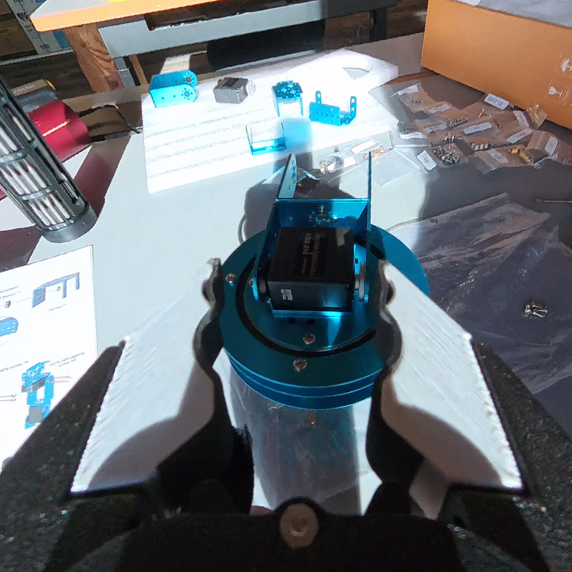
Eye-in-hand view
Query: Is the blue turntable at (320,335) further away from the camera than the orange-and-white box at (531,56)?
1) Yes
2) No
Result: 2) No
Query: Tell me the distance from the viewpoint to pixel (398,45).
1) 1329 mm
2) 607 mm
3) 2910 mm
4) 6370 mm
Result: 2) 607 mm
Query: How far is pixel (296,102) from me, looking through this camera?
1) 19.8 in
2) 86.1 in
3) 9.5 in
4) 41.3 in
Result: 1) 19.8 in
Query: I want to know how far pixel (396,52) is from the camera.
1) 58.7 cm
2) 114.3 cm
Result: 1) 58.7 cm
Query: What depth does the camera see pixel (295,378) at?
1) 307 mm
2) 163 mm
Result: 2) 163 mm
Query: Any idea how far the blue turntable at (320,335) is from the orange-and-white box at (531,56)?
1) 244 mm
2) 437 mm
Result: 2) 437 mm
